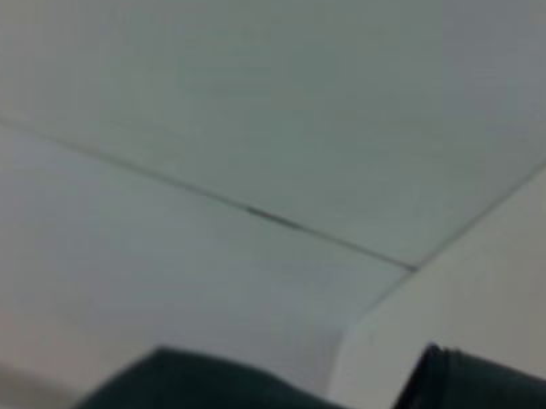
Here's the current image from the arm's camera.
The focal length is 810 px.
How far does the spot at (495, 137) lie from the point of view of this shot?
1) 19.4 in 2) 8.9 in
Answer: 1
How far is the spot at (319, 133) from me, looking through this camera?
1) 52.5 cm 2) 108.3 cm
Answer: 1
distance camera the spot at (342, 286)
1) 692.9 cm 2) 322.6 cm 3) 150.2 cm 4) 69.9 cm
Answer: 4
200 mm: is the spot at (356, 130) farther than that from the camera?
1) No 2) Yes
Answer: 2
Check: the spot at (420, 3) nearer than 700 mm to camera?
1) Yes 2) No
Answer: 1
